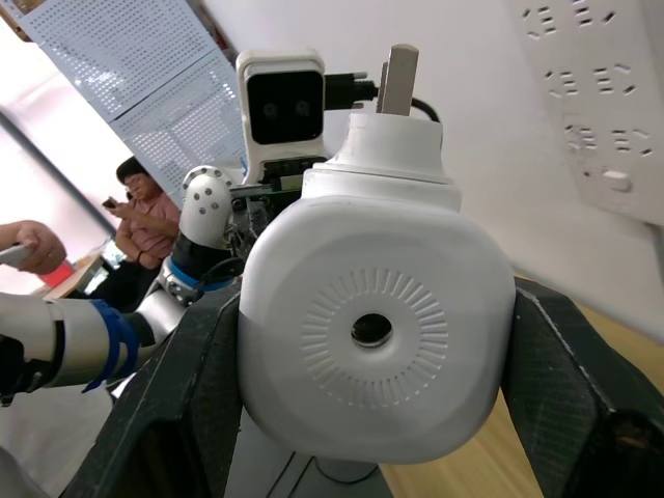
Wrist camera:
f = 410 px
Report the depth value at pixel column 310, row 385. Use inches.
3.3 in
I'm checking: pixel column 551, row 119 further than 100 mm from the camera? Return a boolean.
true
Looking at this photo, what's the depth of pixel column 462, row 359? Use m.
0.082 m
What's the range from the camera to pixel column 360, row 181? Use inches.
3.3 in
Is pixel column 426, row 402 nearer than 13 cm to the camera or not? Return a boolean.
true
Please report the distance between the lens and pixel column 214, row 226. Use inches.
12.9 in
